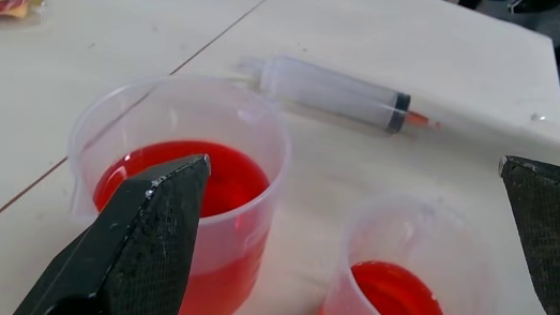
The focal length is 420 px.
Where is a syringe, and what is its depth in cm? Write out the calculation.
Position in the image: (313, 86)
Edges: (239, 64), (436, 124)
Span in the image = √((436 - 239)² + (124 - 64)²) = 206 px
Real span ≈ 19.4 cm
Depth = focal length · real span / span in the image = 420 · 19.4 / 206 = 39.6 cm
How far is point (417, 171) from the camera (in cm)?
34.0
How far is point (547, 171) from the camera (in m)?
0.080
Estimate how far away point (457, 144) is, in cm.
38.1
